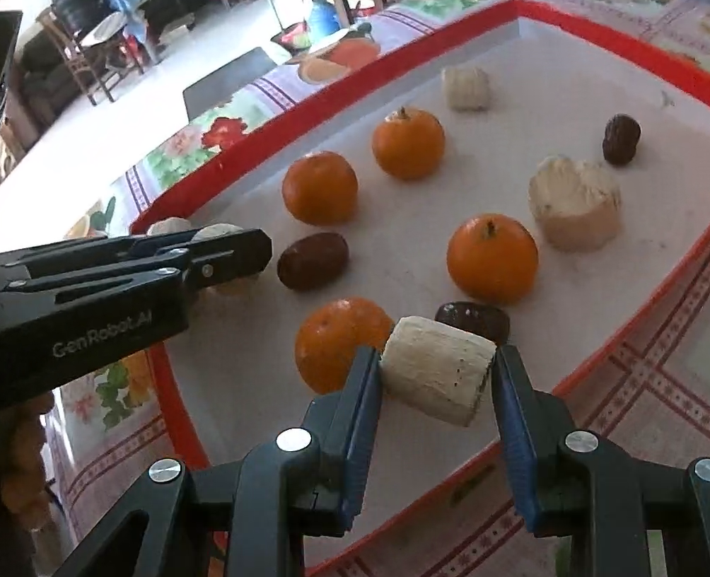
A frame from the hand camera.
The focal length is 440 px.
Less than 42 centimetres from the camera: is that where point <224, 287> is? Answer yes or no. Yes
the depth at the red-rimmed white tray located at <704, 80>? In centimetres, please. 15.0
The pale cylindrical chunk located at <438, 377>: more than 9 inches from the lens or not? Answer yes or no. No
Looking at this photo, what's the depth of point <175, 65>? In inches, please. 103.5
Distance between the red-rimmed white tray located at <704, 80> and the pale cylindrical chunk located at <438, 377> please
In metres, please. 0.207
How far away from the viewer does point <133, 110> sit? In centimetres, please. 242.2
